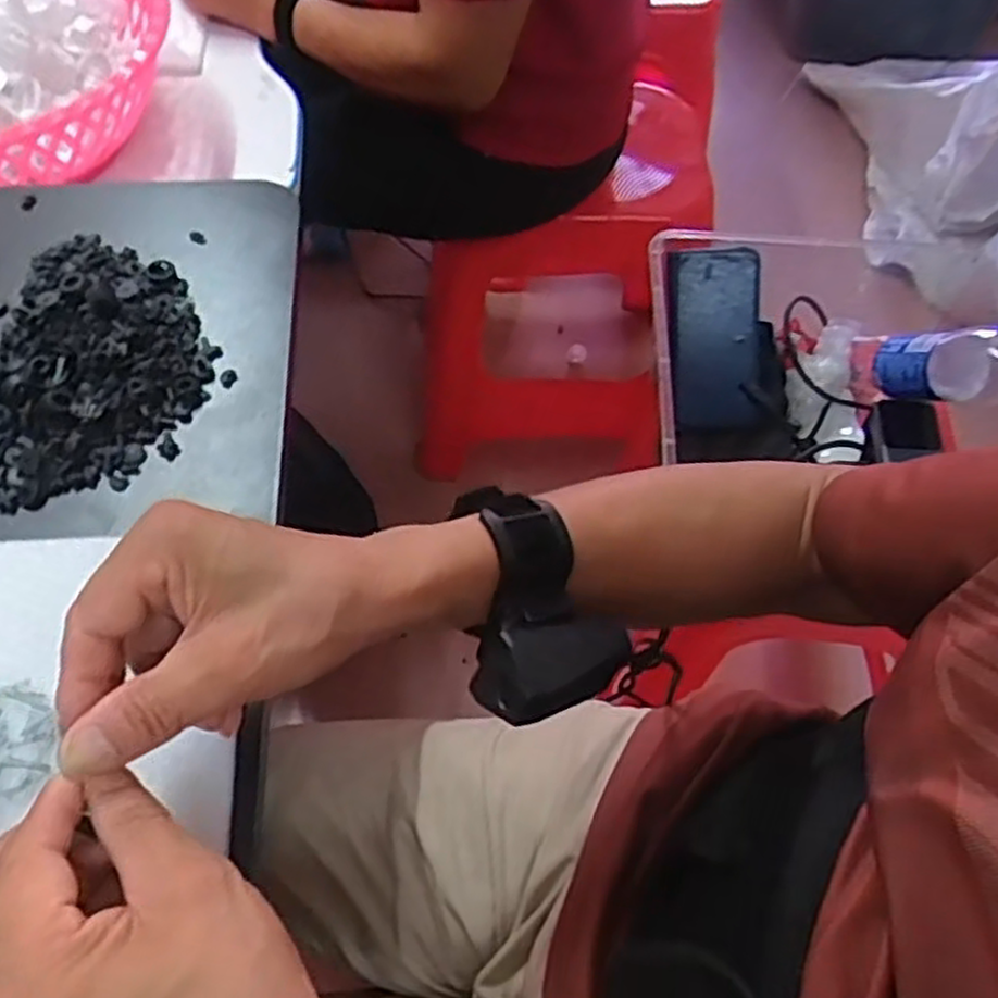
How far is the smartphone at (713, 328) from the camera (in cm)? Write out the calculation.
Opposite edges: (713, 247), (713, 431)
Actual size across the line of sight ≈ 16.2 cm
Size in the image = 431 - 247 = 184 px
Focal length ≈ 860 px
Distance = focal length × actual size / size in the image = 860 × 16.2 / 184 = 75.7 cm
